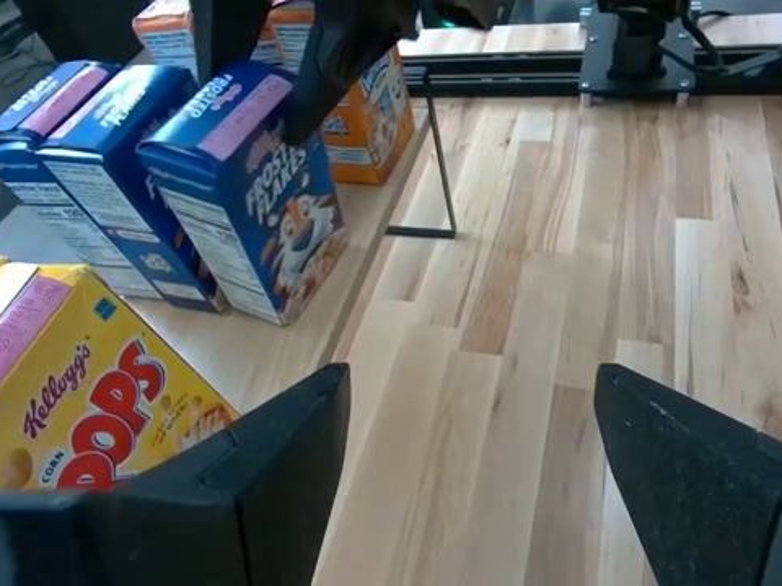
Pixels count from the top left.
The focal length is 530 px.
From the image, the width of the blue cereal box near [245, 186] is estimated at 8.0 cm.
The longest side of the blue cereal box near [245, 186] is approximately 12.3 cm.
Going straight from the blue cereal box near [245, 186] to the yellow cereal box near [72, 404] covers 11.4 cm.
